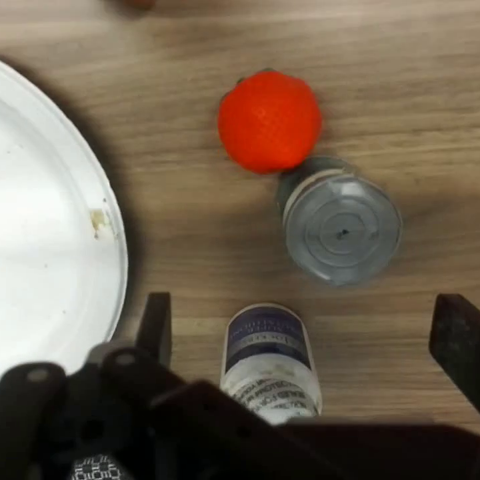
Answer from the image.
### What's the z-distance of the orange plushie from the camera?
About 198 mm.

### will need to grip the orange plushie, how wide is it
Probably around 43 mm.

